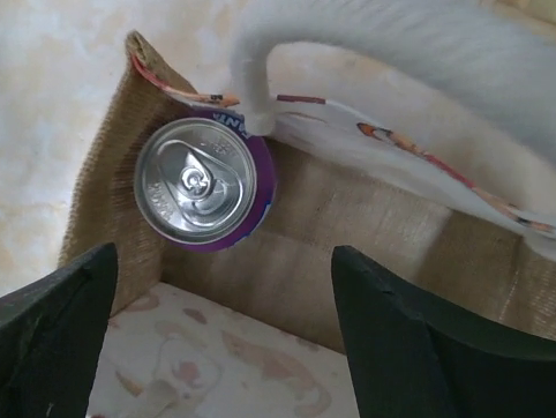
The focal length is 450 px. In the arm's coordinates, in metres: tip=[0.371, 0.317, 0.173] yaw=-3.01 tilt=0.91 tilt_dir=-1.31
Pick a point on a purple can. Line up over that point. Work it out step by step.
Purple can: at (202, 183)
Spot straight below the gripper: (245, 234)
Error right in the picture ≈ -0.017 m
Error up in the picture ≈ 0.022 m
Picture right, in the arm's axes = (cos(yaw), sin(yaw)) = (cos(-3.01), sin(-3.01)) = (-0.991, -0.131)
Picture up, in the arm's axes = (-sin(yaw), cos(yaw)) = (0.131, -0.991)
Move = error right × picture right + error up × picture up = -0.017 × (-0.991, -0.131) + 0.022 × (0.131, -0.991) = (0.020, -0.020) m
Goal = tip + move = (0.371, 0.317) + (0.020, -0.020) = (0.391, 0.297) m
Distance to move = √(0.020² + (-0.020)²) = 0.028 m
Lined up before the move (within 0.02 m)? 0.028 ≥ 0.02, so no
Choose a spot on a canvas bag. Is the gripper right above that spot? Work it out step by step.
Canvas bag: at (410, 234)
Spot straight below the gripper: (245, 234)
Error right in the picture ≈ 0.092 m
Error up in the picture ≈ -0.006 m
Picture right, in the arm's axes = (cos(yaw), sin(yaw)) = (cos(-3.01), sin(-3.01)) = (-0.991, -0.131)
Picture up, in the arm's axes = (-sin(yaw), cos(yaw)) = (0.131, -0.991)
Move = error right × picture right + error up × picture up = 0.092 × (-0.991, -0.131) + (-0.006) × (0.131, -0.991) = (-0.092, -0.006) m
Goal = tip + move = (0.371, 0.317) + (-0.092, -0.006) = (0.279, 0.311) m
Distance to move = √((-0.092)² + (-0.006)²) = 0.092 m
Lined up (within 0.02 m)? 0.092 ≥ 0.02, so no
